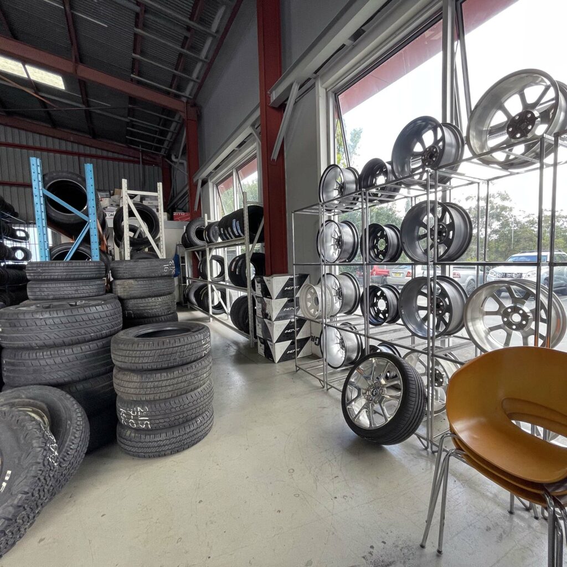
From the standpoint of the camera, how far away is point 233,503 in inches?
63.4

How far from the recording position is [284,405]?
2697 millimetres

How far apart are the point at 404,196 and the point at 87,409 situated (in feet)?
10.3

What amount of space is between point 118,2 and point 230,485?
7571mm

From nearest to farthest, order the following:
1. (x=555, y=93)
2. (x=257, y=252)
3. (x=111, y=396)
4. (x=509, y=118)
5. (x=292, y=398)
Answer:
(x=555, y=93), (x=509, y=118), (x=111, y=396), (x=292, y=398), (x=257, y=252)

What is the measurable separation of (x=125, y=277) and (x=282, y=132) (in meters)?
2.89

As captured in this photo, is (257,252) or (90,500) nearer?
(90,500)

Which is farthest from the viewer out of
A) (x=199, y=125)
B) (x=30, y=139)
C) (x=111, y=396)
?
(x=30, y=139)

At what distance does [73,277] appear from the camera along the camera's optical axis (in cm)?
280

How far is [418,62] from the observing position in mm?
2811

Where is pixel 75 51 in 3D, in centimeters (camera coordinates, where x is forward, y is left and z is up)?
(660, 473, 527)

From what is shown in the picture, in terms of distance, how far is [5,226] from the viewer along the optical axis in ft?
23.5

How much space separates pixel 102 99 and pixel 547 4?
10.6m

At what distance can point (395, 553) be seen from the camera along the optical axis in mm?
1301

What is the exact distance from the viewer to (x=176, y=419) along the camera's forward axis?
6.69 ft

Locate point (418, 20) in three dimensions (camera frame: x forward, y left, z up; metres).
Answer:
(2.61, -1.21, 2.37)

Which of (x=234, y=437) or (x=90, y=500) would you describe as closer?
(x=90, y=500)

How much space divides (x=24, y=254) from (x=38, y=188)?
7774 mm

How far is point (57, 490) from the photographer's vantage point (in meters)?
1.48

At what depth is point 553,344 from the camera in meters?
1.51

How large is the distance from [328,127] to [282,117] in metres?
0.97

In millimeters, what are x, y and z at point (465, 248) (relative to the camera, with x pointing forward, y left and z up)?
(2037, -1276, 243)

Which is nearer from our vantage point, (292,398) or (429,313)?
(429,313)
